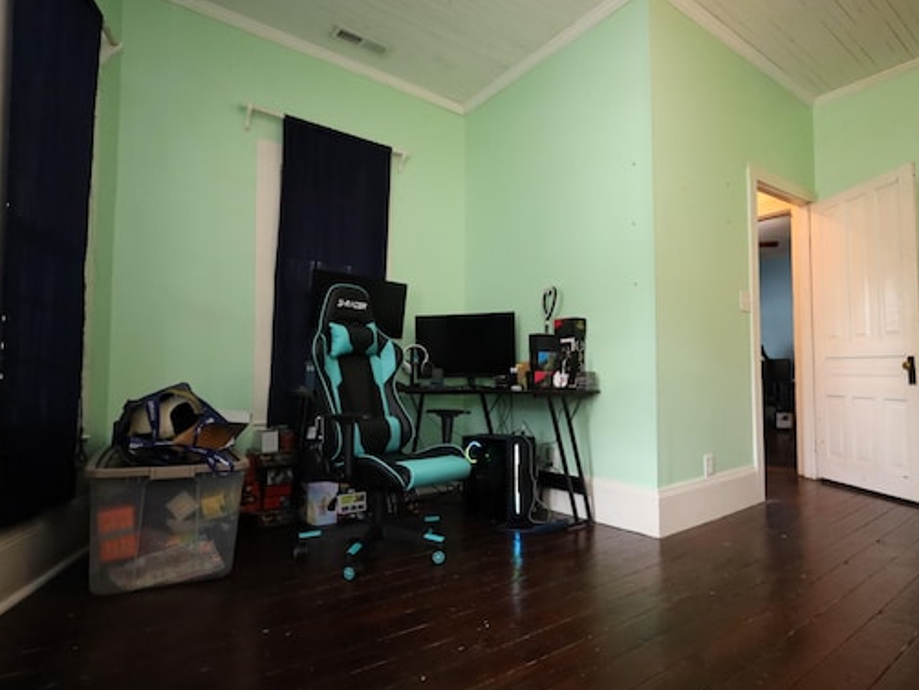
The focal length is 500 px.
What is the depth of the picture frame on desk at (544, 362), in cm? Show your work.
Edges: (541, 333), (541, 385)
Physical span ≈ 32.1 cm
Span in the image = 385 − 333 = 52 px
Distance from the camera = focal length × physical span ÷ span in the image = 500 × 32.1 ÷ 52 = 308.7 cm
